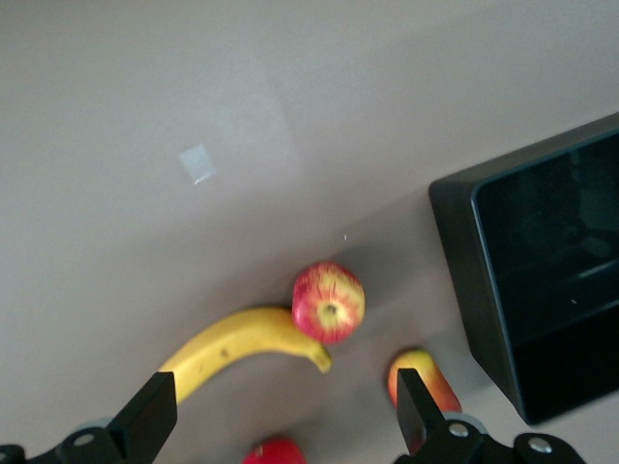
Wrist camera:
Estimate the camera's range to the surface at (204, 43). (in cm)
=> Roughly 33.3 centimetres from the viewpoint.
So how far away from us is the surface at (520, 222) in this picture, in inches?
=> I'd say 16.2 inches.
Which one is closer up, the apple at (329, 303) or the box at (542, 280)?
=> Closer: the apple
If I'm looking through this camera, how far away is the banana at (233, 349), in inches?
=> Its depth is about 13.9 inches.
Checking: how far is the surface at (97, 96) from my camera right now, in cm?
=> The depth is 32.9 centimetres.
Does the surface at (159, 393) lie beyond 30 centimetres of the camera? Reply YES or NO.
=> NO
